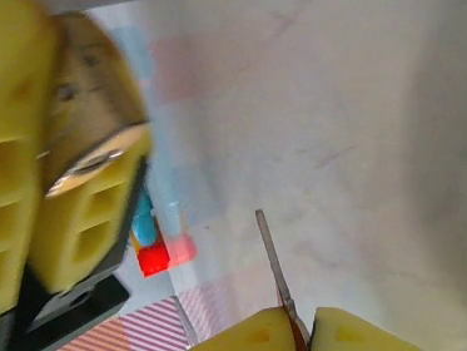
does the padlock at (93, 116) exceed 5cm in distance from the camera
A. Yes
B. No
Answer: A
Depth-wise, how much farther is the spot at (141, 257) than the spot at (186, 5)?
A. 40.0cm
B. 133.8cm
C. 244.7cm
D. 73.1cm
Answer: A
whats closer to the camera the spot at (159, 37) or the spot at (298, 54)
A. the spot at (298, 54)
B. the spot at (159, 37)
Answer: A
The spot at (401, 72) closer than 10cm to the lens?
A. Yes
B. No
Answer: A
